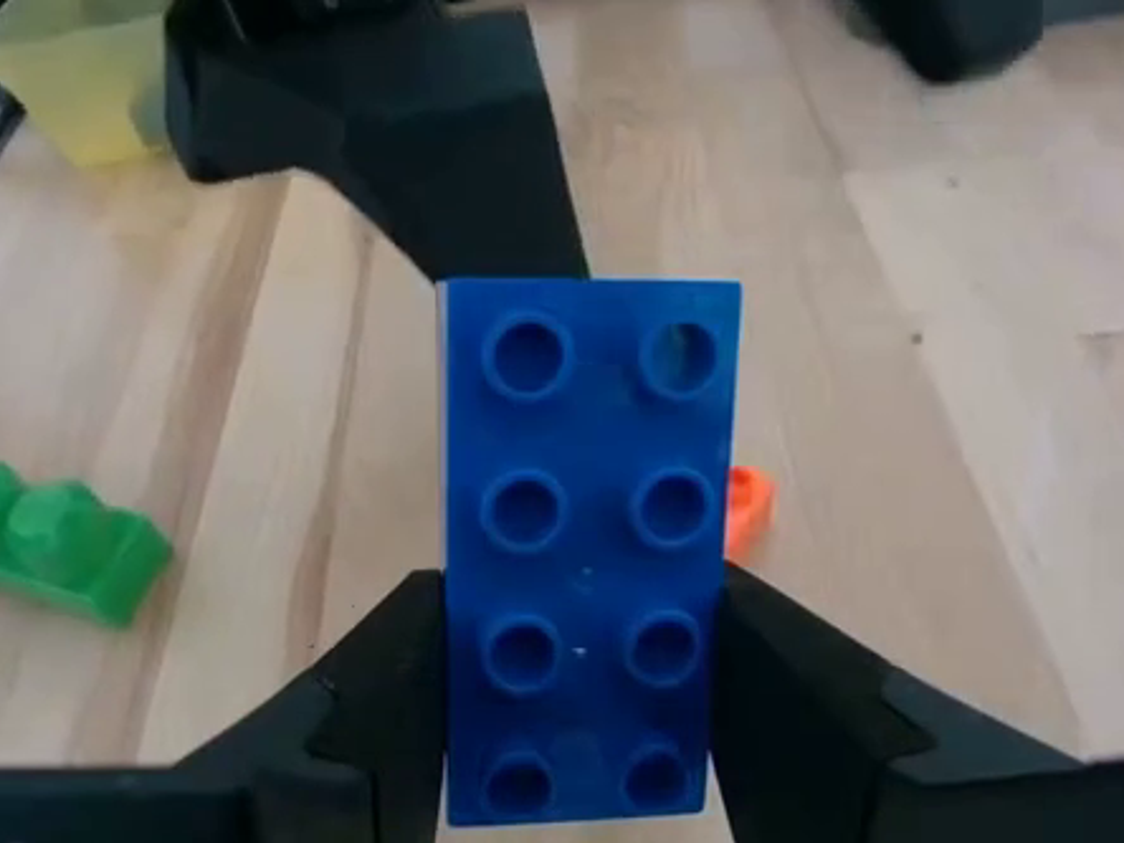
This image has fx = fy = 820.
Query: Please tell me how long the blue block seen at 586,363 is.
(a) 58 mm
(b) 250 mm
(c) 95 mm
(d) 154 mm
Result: (a)
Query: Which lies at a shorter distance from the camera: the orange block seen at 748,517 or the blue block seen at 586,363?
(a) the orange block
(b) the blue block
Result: (b)
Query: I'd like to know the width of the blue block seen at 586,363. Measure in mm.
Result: 30 mm
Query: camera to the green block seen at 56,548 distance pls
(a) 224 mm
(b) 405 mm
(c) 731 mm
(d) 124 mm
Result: (a)
